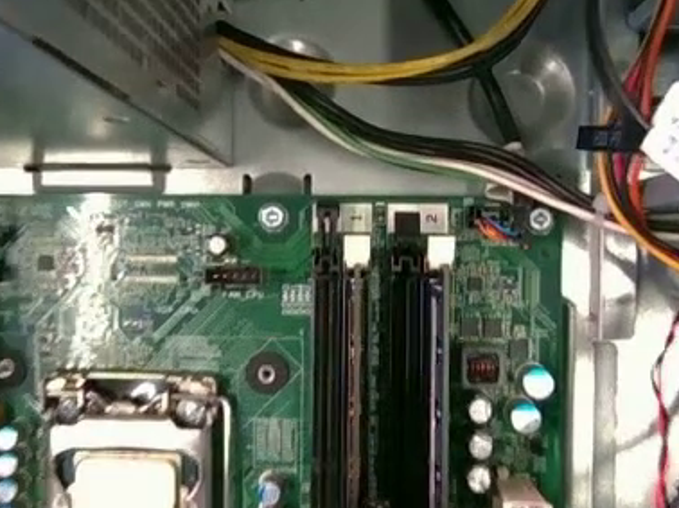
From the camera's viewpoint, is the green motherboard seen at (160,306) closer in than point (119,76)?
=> no
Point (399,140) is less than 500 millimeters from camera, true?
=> yes
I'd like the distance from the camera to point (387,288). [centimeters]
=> Roughly 18.7 centimeters from the viewpoint.
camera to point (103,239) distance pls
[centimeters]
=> About 19.8 centimeters from the camera.
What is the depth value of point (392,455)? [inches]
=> About 7.2 inches.
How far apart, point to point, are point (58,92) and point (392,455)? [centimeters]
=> Roughly 12.1 centimeters in a straight line.
